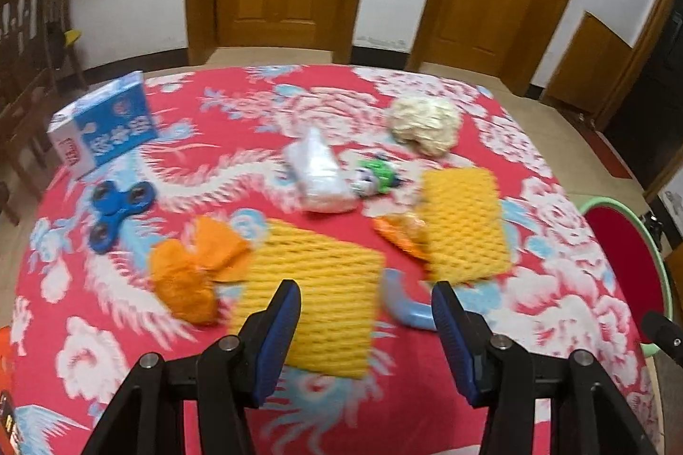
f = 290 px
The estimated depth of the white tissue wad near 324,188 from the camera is 188 millimeters.
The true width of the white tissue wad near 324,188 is 31 millimeters.
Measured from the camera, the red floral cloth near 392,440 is 121 millimeters away.
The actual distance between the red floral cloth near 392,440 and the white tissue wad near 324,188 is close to 159 millimeters.
